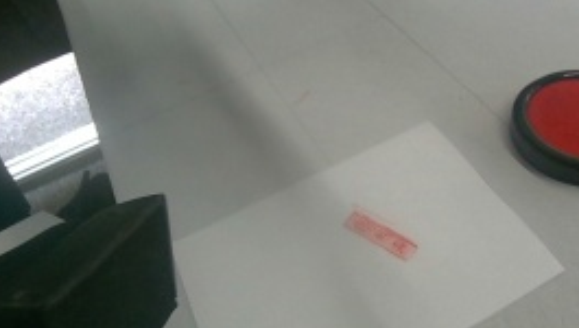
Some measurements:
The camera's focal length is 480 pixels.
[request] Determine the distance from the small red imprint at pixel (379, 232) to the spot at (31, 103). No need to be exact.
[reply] 144 centimeters
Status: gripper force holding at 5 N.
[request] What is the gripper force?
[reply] The gripper force is 5 N.
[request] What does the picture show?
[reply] A sheet of white paper with a red stamped mark lies on a pale surface, with a round red ink pad at the right and dark gripper-like parts at the left.
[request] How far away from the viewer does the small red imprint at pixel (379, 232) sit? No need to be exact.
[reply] 22 centimeters
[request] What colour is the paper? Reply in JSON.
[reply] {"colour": "white"}
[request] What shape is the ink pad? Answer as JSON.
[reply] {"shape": "round"}
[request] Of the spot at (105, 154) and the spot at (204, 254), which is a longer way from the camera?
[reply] The spot at (105, 154)
